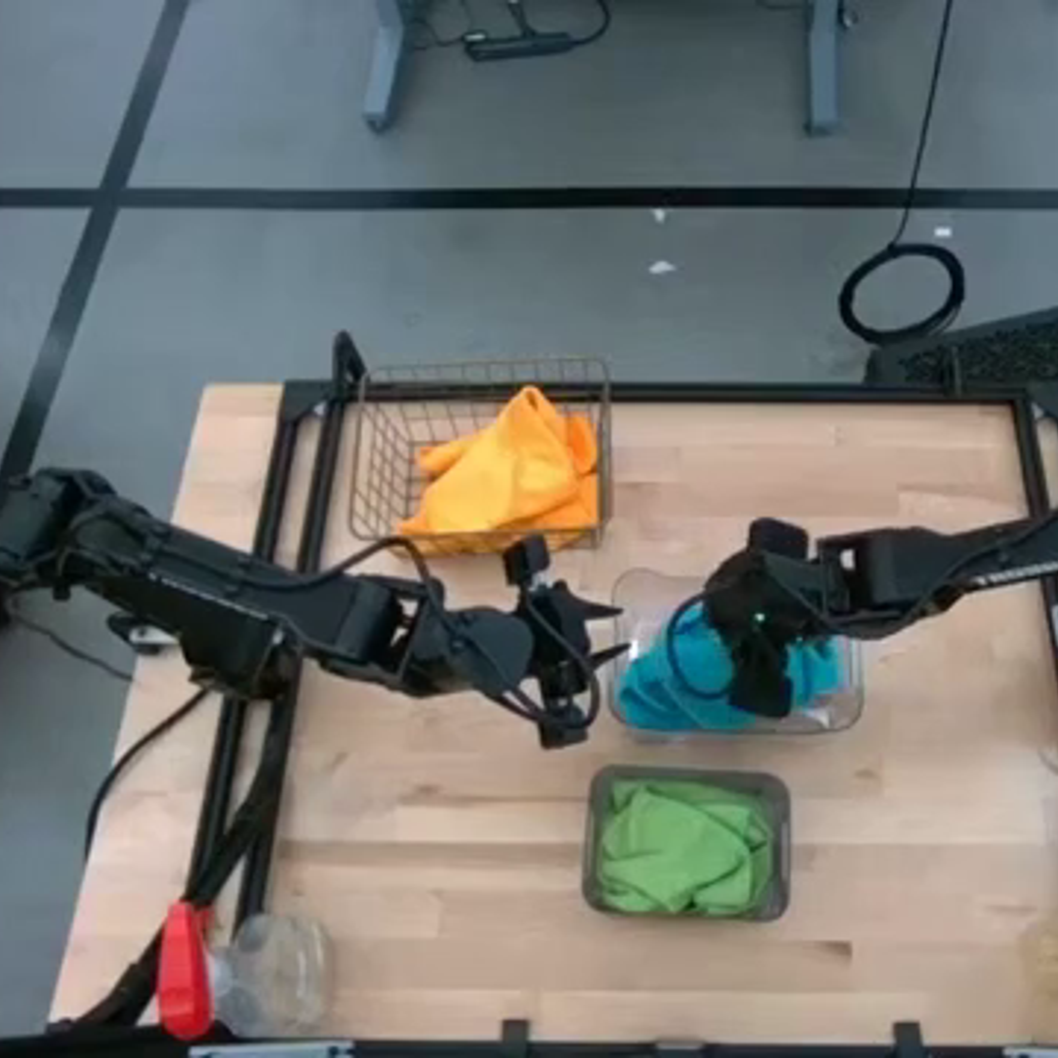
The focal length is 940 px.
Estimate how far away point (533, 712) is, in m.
0.814
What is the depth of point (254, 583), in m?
0.691
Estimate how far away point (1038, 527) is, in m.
0.697
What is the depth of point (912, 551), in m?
0.738
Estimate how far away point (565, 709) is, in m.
0.784
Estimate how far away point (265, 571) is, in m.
0.697
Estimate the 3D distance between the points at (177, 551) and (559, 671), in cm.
30.8
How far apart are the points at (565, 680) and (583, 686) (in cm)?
1.6
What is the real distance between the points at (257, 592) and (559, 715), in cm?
25.7
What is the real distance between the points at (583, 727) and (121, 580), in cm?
40.0
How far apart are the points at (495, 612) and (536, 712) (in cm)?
15.5
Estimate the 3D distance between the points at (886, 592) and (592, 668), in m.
0.264
